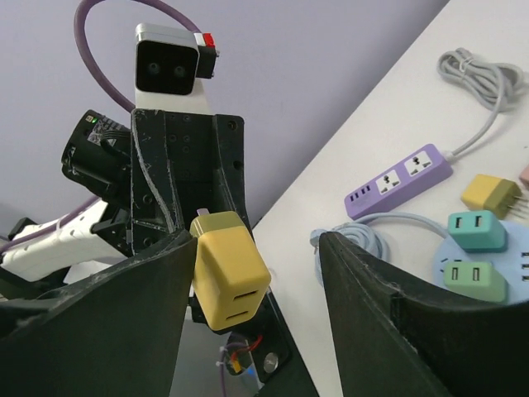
**you're the gripper. is the teal adapter less than 200 mm from your fingertips?
[A] Yes
[B] No**
[B] No

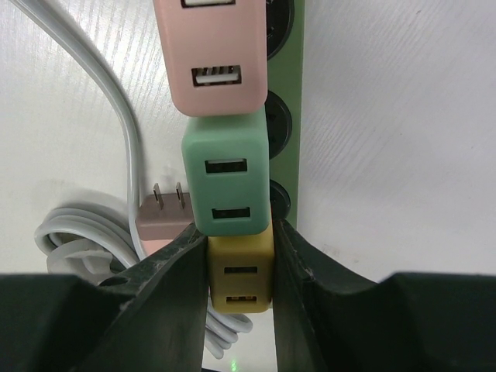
**you're the gripper. is the green power strip less than 150 mm from your fingertips?
[A] No
[B] Yes**
[B] Yes

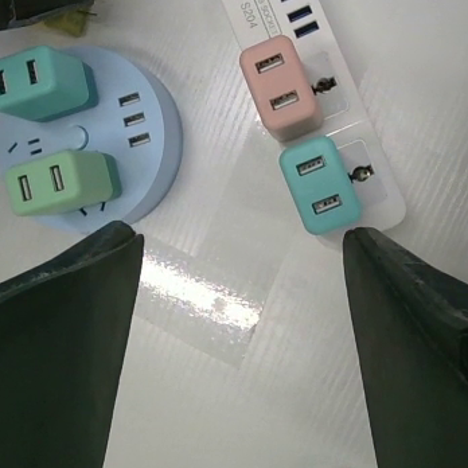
**you're the gripper. is the white power strip near 314,27 less than 80 mm from your fingertips?
[A] No
[B] Yes**
[A] No

